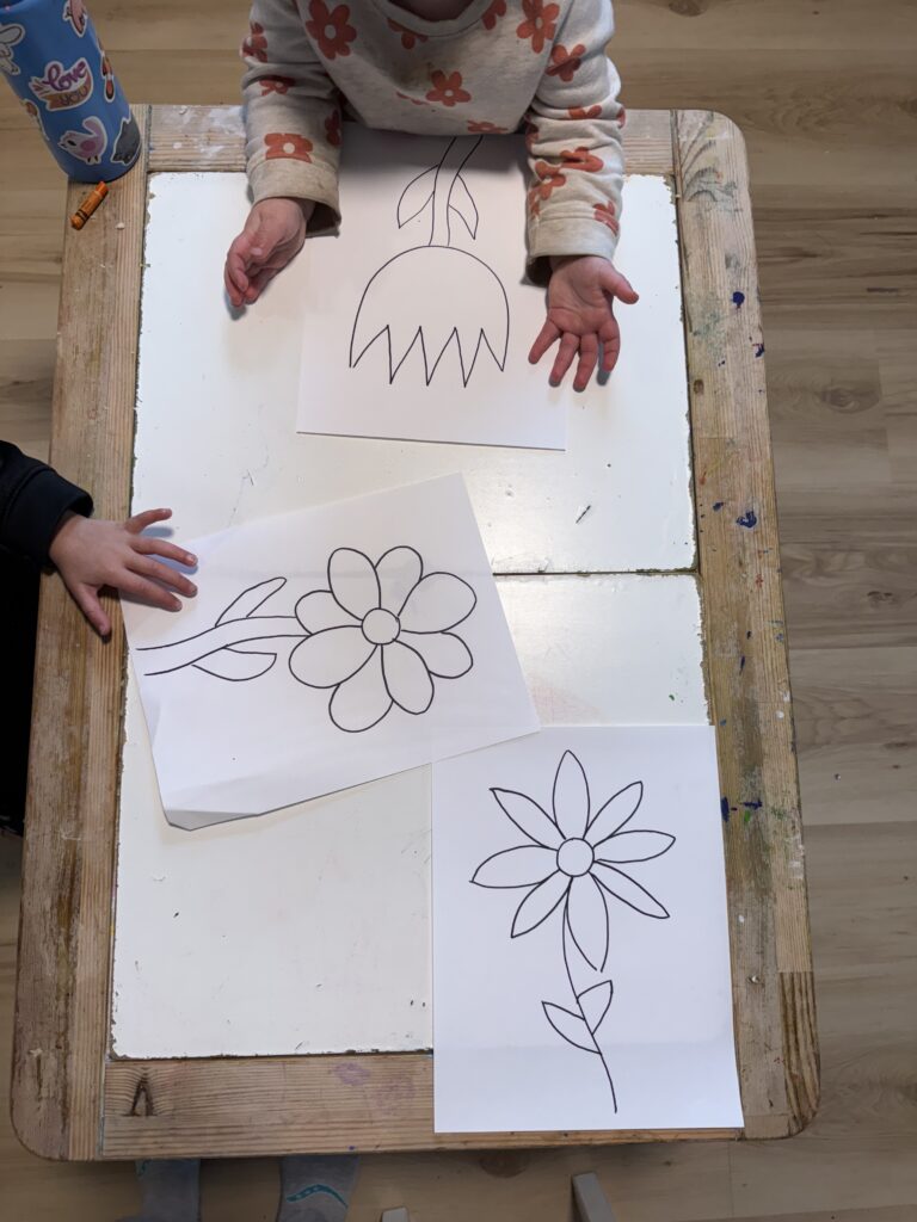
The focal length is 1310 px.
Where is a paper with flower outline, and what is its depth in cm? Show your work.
Pixel: (571, 887)
Opposite edges: (566, 751), (615, 1112)
Size in the image = sqrt((615 - 566)^2 + (1112 - 751)^2) = 364 px
Physical size: about 27.1 cm
Depth = focal length * physical size / size in the image = 1310 * 27.1 / 364 = 97.5 cm
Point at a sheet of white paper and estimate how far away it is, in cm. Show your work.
Pixel: (326, 655)
Opposite edges: (151, 735), (492, 578)
Size in the image = sqrt((492 - 151)^2 + (735 - 578)^2) = 375 px
Physical size: about 28.6 cm
Depth = focal length * physical size / size in the image = 1310 * 28.6 / 375 = 99.9 cm
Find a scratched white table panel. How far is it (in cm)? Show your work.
Pixel: (357, 853)
Opposite edges: (112, 1044), (695, 594)
Size in the image = sqrt((695 - 112)^2 + (1044 - 594)^2) = 736 px
Physical size: about 53.9 cm
Depth = focal length * physical size / size in the image = 1310 * 53.9 / 736 = 95.9 cm
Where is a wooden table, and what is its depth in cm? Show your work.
Pixel: (93, 702)
Opposite edges: (130, 1156), (739, 137)
Size in the image = sqrt((739 - 130)^2 + (1156 - 137)^2) = 1187 px
Physical size: about 89.2 cm
Depth = focal length * physical size / size in the image = 1310 * 89.2 / 1187 = 98.4 cm
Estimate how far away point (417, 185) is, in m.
1.08
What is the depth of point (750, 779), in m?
0.99
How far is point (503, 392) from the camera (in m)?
1.05
